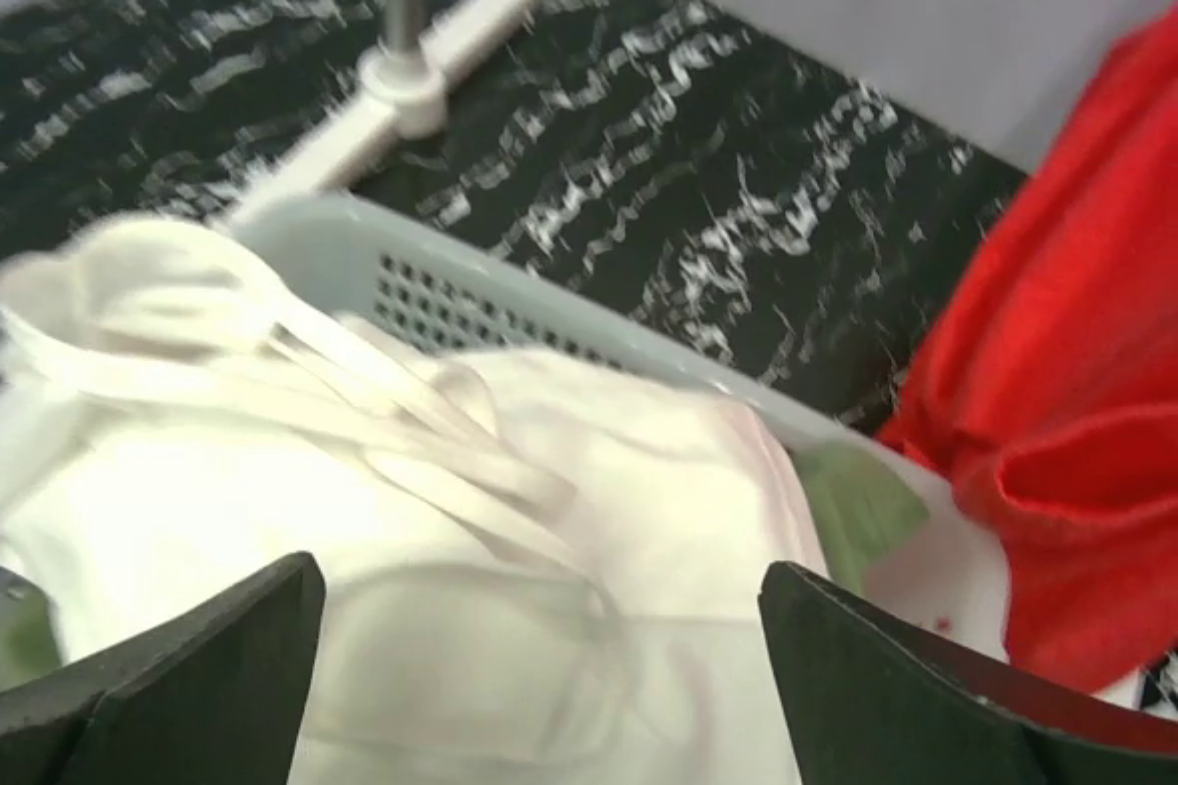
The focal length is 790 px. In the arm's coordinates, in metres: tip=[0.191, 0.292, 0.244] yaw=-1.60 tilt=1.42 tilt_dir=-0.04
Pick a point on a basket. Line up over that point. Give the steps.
Basket: pixel (351, 259)
Spot straight below the gripper: (526, 625)
Error right in the image ≈ -0.075 m
Error up in the image ≈ 0.213 m
Image right, in the arm's axes = (cos(yaw), sin(yaw)) = (cos(-1.60), sin(-1.60)) = (-0.029, -1.000)
Image up, in the arm's axes = (-sin(yaw), cos(yaw)) = (1.000, -0.029)
Move = error right · image right + error up · image up = -0.075 · (-0.029, -1.000) + 0.213 · (1.000, -0.029) = (0.215, 0.069) m
Target = tip + move = (0.191, 0.292) + (0.215, 0.069) = (0.406, 0.361) m
Length of the move = √(0.215² + 0.069²) = 0.226 m
Already lined up (within 0.02 m)? 0.226 ≥ 0.02, so no
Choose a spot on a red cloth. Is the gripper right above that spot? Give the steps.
Red cloth: pixel (1038, 401)
Spot straight below the gripper: (526, 625)
Error right in the image ≈ 0.224 m
Error up in the image ≈ 0.140 m
Image right, in the arm's axes = (cos(yaw), sin(yaw)) = (cos(-1.60), sin(-1.60)) = (-0.029, -1.000)
Image up, in the arm's axes = (-sin(yaw), cos(yaw)) = (1.000, -0.029)
Move = error right · image right + error up · image up = 0.224 · (-0.029, -1.000) + 0.140 · (1.000, -0.029) = (0.134, -0.228) m
Target = tip + move = (0.191, 0.292) + (0.134, -0.228) = (0.325, 0.064) m
Length of the move = √(0.134² + (-0.228)²) = 0.264 m
Lined up (within 0.02 m)? 0.264 ≥ 0.02, so no
